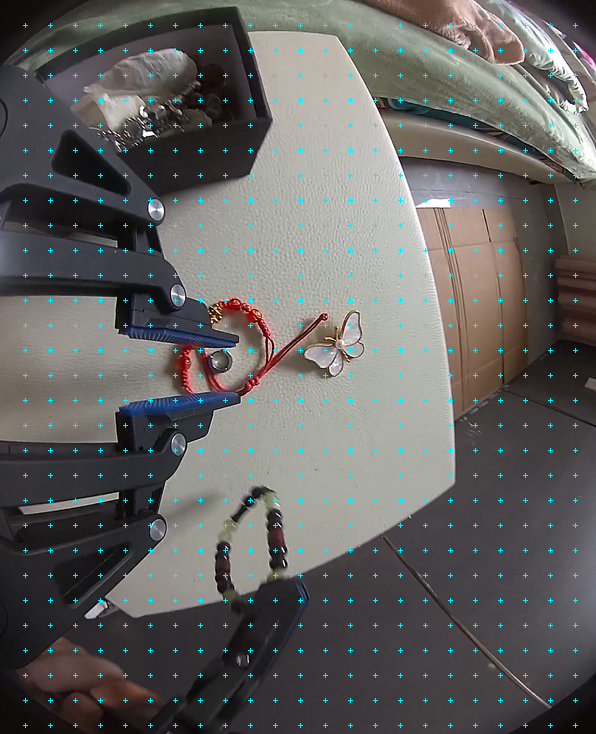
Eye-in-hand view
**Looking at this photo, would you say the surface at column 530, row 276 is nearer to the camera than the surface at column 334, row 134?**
No.

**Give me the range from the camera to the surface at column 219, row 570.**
~10.5 centimetres.

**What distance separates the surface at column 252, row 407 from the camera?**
~16.2 centimetres.

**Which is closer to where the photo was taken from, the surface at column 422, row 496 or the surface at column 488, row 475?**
The surface at column 422, row 496.

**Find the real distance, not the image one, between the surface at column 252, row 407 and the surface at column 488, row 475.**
~73.6 centimetres.

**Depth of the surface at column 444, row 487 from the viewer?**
~23.5 centimetres.

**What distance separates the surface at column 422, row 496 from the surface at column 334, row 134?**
~30.0 centimetres.

